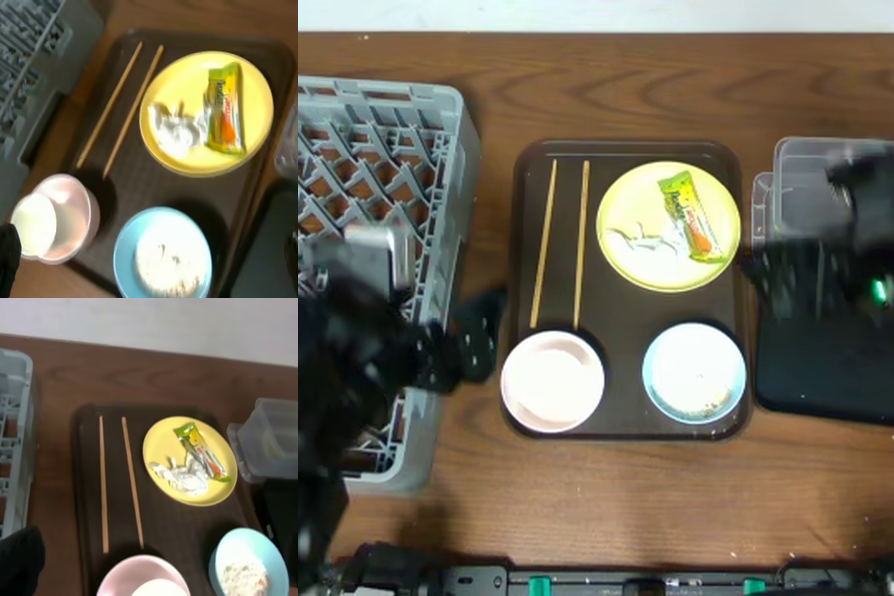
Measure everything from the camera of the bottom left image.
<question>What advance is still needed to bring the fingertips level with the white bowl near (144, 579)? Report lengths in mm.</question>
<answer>173 mm</answer>
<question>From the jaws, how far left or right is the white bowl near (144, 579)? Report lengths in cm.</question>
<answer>left by 2.5 cm</answer>
